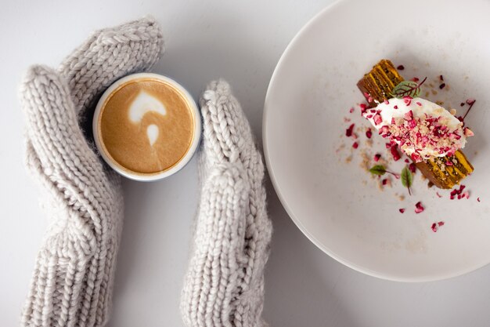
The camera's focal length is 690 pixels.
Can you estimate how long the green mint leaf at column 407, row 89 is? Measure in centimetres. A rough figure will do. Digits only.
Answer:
3
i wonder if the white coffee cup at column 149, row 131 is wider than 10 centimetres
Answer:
No.
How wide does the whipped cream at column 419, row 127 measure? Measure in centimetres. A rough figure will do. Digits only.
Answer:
5
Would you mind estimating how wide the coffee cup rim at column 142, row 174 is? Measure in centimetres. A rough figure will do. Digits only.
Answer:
9
